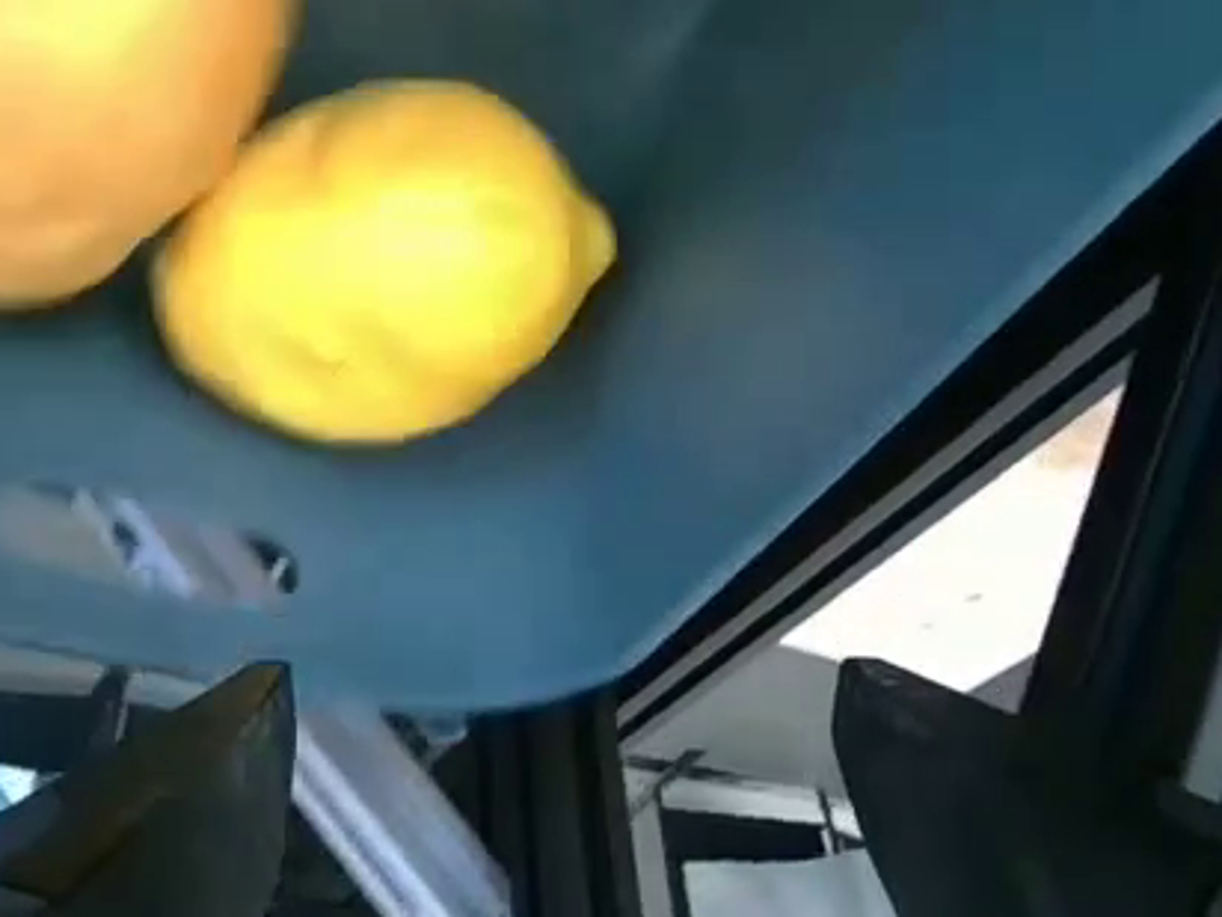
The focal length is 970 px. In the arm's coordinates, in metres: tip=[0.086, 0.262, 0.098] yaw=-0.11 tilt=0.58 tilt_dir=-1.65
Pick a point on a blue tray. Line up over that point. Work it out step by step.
Blue tray: at (716, 354)
Where the gripper would land: (554, 331)
Gap right in the picture ≈ 0.024 m
Gap up in the picture ≈ -0.002 m
Picture right, in the arm's axes = (cos(yaw), sin(yaw)) = (cos(-0.11), sin(-0.11)) = (0.994, -0.110)
Picture up, in the arm's axes = (-sin(yaw), cos(yaw)) = (0.110, 0.994)
Move = gap right · picture right + gap up · picture up = 0.024 · (0.994, -0.110) + (-0.002) · (0.110, 0.994) = (0.024, -0.005) m
New position = tip + move = (0.086, 0.262) + (0.024, -0.005) = (0.110, 0.257) m
Length of the move = √(0.024² + (-0.005)²) = 0.025 m
Lined up before the move (within 0.02 m)? 0.025 ≥ 0.02, so no
